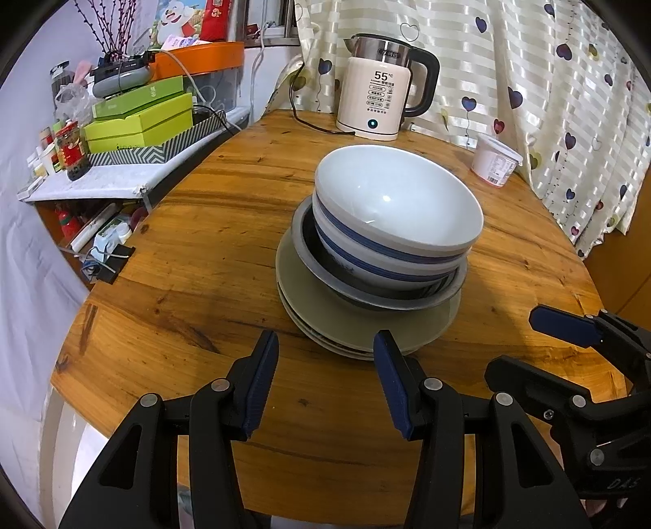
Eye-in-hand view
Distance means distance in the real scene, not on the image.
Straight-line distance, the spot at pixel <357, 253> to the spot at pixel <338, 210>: 2.4 centimeters.
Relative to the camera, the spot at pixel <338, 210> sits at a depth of 12.0 centimeters.
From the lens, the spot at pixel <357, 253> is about 12.7 centimeters away.
